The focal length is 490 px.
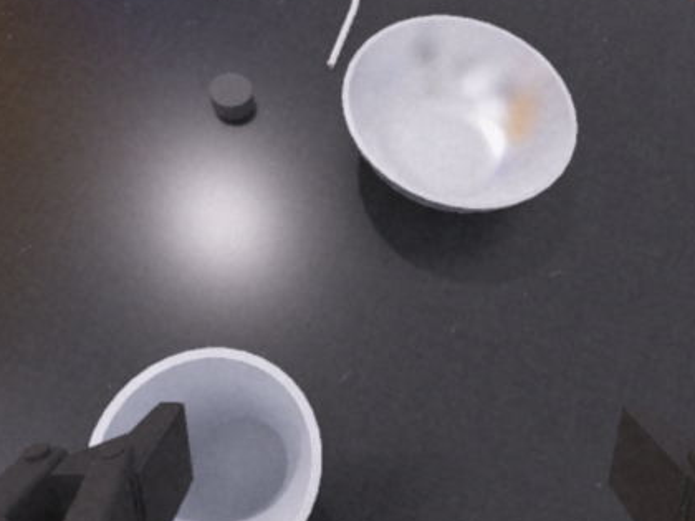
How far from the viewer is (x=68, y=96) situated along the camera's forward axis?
1.024ft

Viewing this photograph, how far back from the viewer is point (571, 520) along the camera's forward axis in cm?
23.5

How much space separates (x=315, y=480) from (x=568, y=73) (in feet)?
1.110

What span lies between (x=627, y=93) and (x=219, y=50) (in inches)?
11.49

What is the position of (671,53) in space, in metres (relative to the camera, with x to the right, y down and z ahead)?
(0.249, -0.159, 0.374)

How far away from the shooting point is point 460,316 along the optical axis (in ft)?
0.899

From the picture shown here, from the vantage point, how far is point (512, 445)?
247mm

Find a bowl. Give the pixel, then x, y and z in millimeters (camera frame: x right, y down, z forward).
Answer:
[459,113], at (75, -98, 327)

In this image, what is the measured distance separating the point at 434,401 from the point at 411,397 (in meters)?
0.013

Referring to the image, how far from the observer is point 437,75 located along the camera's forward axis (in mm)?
324

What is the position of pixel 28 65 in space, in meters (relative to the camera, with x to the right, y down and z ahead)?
(-0.201, -0.123, 0.319)

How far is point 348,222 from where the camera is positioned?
29.2 cm

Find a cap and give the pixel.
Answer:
(232,96)

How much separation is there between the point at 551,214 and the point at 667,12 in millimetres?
230

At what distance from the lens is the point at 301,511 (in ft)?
0.475

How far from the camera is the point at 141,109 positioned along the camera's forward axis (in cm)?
31.3

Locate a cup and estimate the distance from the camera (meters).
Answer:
(229, 458), 0.231 meters
